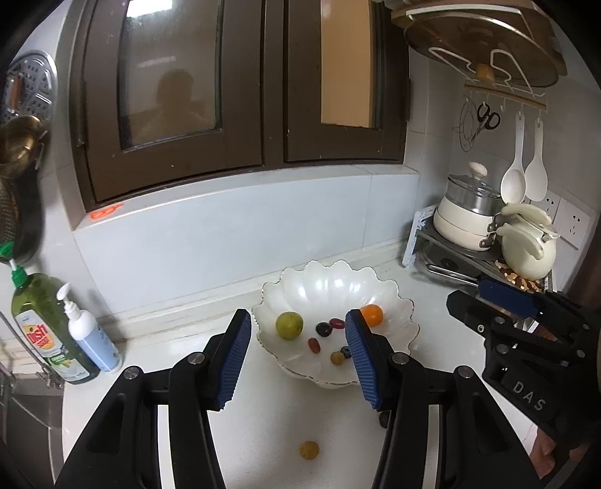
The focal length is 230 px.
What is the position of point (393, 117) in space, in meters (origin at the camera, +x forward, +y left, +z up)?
(0.480, -0.245, 0.353)

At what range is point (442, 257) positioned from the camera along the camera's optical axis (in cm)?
57.8

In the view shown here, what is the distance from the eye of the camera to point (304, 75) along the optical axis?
34.8 centimetres

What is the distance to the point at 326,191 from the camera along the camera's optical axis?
432mm

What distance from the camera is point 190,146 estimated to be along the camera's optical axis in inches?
13.33

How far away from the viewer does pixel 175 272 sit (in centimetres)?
37.3

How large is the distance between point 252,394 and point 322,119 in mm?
527

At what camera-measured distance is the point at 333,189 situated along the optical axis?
0.436 m

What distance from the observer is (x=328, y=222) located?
1.549ft

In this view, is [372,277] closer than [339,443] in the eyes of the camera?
No

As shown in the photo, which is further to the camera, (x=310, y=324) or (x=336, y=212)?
(x=336, y=212)

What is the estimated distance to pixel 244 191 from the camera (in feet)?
1.185

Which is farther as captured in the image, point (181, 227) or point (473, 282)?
point (473, 282)

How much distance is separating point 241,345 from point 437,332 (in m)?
0.452

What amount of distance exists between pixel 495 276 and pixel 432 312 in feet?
0.551

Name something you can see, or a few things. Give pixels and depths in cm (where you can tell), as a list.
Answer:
- green dish-soap bottle (41,320)
- green fruit (289,325): 37.4 cm
- white pump bottle (91,339)
- yellowish grape (309,450): 21.8 cm
- white scalloped bowl (323,286): 48.4 cm
- orange fruit (372,314): 40.1 cm

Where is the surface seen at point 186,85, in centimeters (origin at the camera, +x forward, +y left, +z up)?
(28.3, 19.2, 29.1)

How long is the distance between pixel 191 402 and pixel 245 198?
0.348 meters
